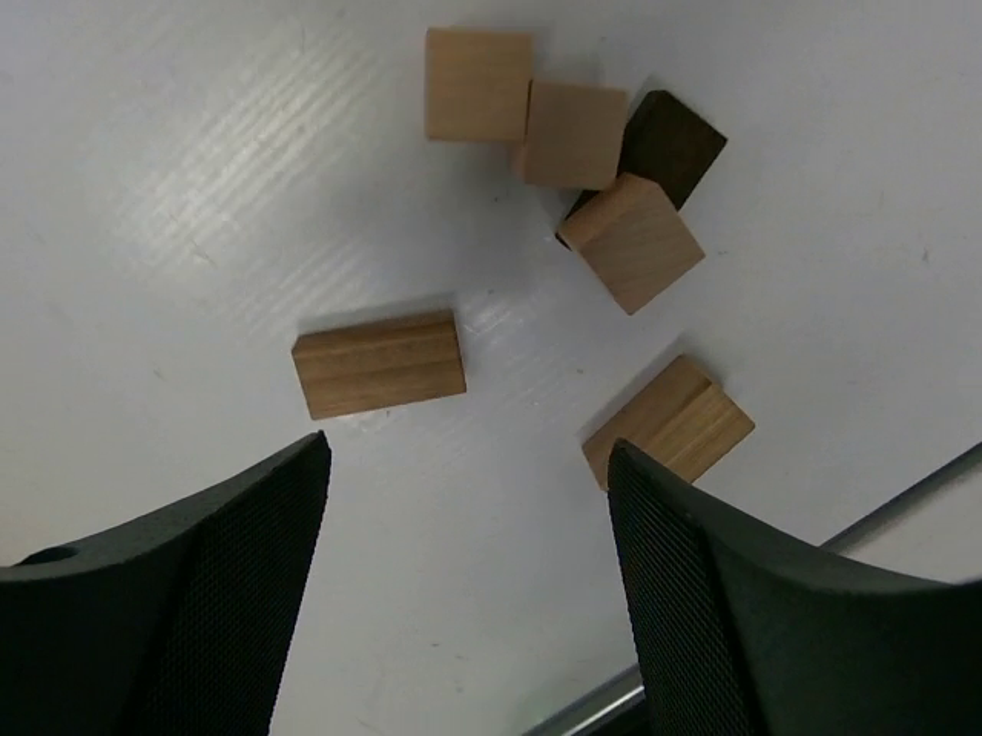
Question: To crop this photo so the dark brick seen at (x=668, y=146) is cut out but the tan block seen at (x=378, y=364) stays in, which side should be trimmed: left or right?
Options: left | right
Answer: right

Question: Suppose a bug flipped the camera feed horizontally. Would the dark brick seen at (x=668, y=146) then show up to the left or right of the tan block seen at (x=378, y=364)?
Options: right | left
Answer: left

